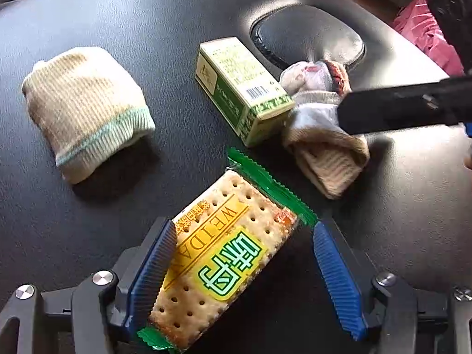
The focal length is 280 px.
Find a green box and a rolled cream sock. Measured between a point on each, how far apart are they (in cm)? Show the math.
Green box: pixel (242, 89), depth ≈ 17.0 cm
Rolled cream sock: pixel (85, 109), depth ≈ 13.0 cm
Gap across the image ≈ 8.4 cm
Depth gap = 17.0 - 13.0 = 4.0 cm
Straight-line distance = sqrt(gap across the image^2 + depth gap^2) = sqrt(8.4^2 + 4.0^2) = 9.3 cm
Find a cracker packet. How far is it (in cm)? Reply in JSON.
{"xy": [221, 261], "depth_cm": 12.0}
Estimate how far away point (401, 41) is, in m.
0.370
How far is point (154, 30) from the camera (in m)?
0.231
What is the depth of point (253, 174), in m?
0.152
